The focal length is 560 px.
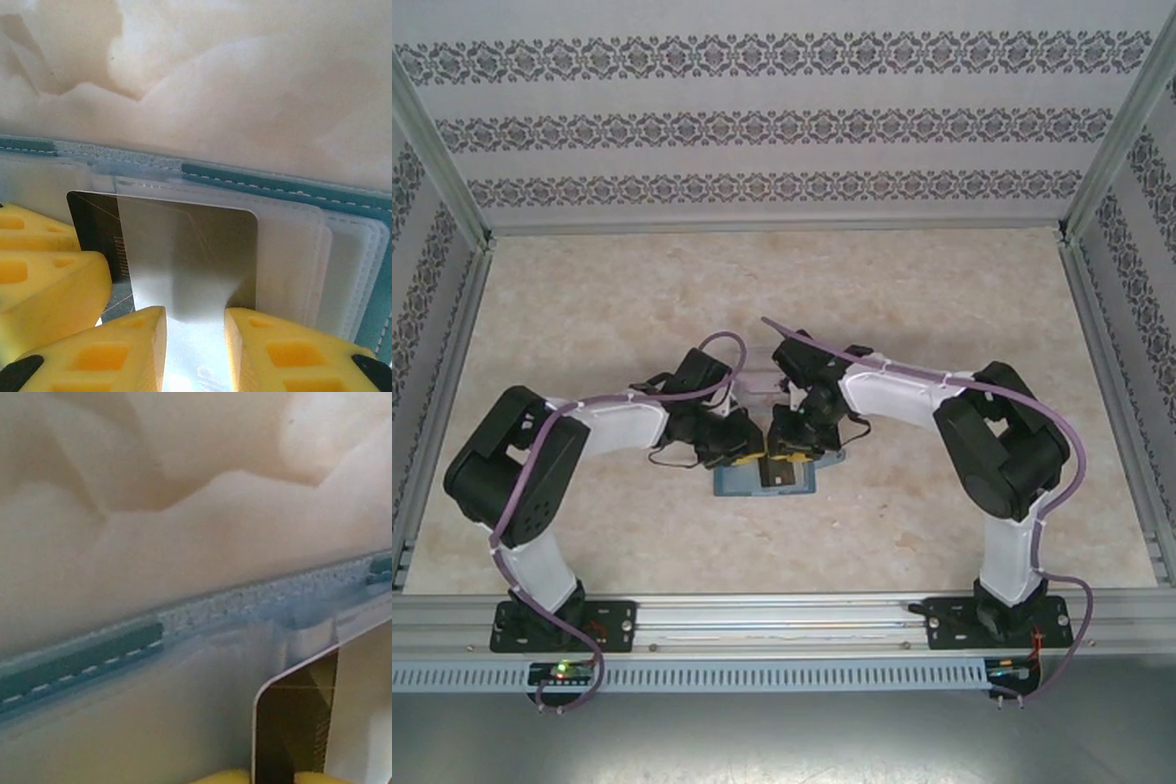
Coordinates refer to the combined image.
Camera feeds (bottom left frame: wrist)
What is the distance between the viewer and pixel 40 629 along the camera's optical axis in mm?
70

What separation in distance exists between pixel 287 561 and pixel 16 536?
1.61 inches

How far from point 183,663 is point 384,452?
0.156 feet

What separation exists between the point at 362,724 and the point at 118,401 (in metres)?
0.075

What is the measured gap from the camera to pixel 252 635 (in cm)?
8.5

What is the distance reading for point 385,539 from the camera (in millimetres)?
98

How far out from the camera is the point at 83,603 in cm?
7.1

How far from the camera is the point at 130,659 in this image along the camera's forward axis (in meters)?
0.075

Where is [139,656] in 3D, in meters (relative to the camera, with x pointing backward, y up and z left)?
(-0.076, -0.009, 0.007)

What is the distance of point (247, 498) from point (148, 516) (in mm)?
15

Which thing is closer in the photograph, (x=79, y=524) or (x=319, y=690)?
(x=79, y=524)

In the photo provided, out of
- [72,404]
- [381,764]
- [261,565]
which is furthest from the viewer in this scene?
[381,764]

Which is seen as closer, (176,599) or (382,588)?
(176,599)

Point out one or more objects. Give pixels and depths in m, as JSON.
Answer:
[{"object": "black credit card", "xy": [300, 703], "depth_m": 0.094}]

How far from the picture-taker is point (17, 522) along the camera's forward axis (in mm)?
63

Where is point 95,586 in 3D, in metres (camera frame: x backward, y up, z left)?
(-0.071, 0.000, 0.012)

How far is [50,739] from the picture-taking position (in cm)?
7.1

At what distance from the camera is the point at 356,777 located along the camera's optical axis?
11.0 centimetres
